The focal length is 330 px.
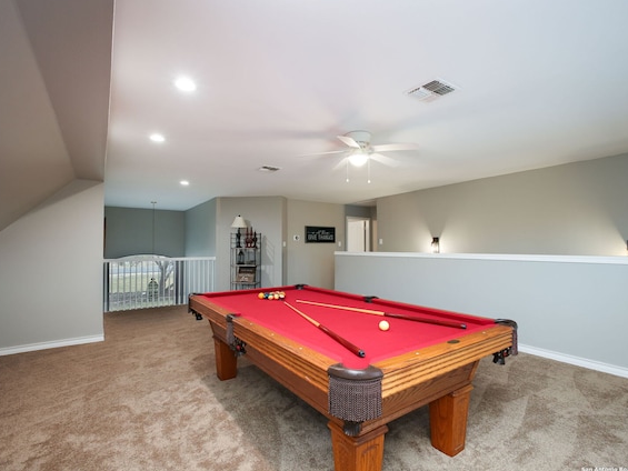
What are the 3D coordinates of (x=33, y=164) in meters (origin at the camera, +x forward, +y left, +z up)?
(2.60, 2.17, 0.55)

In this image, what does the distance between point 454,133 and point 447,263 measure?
1840 mm

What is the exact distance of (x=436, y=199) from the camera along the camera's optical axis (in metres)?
5.85

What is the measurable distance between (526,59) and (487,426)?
2.28m

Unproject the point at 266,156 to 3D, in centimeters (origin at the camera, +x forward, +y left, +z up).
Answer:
(390, 56, 94)

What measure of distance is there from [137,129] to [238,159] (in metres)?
1.22

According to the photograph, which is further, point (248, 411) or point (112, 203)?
point (112, 203)

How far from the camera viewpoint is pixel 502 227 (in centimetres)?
492

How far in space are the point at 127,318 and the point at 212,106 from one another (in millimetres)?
4317

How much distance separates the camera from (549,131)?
308cm

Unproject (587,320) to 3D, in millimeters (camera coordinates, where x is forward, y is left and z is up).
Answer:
(3147, -2672, -831)

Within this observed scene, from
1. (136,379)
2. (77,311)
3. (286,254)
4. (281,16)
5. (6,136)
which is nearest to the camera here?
(281,16)

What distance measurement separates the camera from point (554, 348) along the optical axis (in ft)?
11.0

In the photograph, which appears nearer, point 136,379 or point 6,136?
point 6,136

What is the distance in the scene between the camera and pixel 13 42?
123 centimetres

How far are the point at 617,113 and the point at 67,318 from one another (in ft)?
19.5

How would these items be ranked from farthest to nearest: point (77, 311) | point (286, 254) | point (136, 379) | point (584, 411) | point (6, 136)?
1. point (286, 254)
2. point (77, 311)
3. point (136, 379)
4. point (584, 411)
5. point (6, 136)

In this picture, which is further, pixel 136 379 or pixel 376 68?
pixel 136 379

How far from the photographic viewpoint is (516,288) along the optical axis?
12.0 ft

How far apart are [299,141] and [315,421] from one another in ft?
8.19

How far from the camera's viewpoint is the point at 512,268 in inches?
145

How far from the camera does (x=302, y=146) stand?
11.5ft

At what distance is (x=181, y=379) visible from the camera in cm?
292
